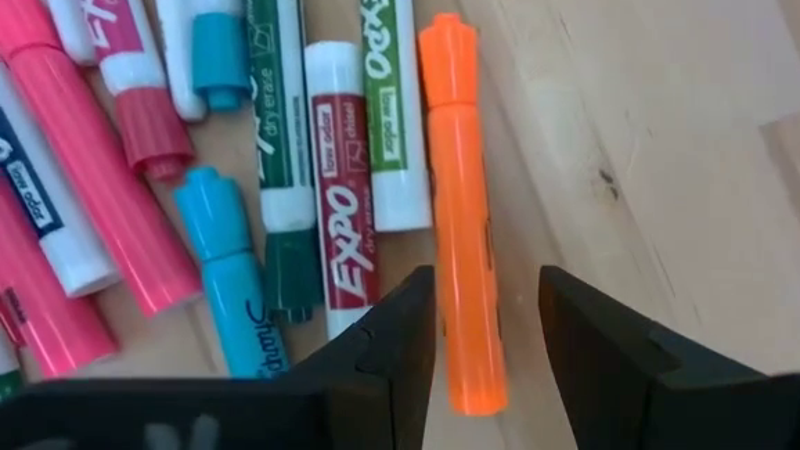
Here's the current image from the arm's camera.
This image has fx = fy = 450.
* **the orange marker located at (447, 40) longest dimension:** 4.7 inches
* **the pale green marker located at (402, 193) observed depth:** 5.2 inches
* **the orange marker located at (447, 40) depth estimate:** 5.3 inches
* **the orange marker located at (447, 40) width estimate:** 0.6 inches
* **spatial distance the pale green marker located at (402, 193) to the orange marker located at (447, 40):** 1.9 inches
